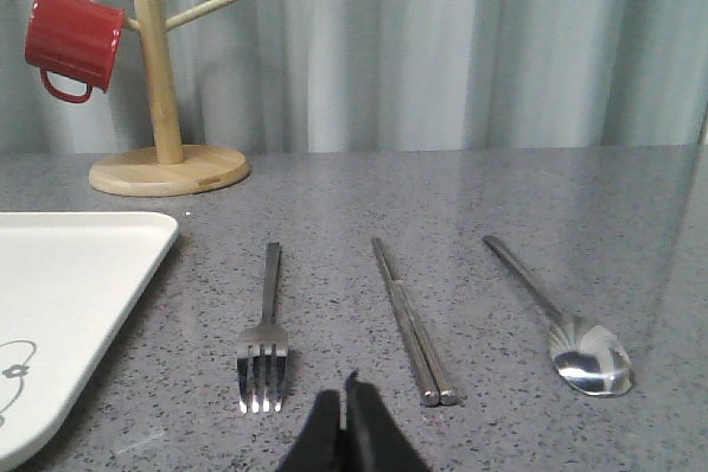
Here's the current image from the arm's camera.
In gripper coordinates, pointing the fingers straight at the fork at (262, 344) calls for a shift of 0.04 metres left and 0.06 metres down.
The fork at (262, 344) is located 0.16 metres from the end effector's fingertips.
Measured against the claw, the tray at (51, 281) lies left.
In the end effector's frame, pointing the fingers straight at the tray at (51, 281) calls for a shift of 0.18 metres left and 0.06 metres down.
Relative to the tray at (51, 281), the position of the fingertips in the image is lower.
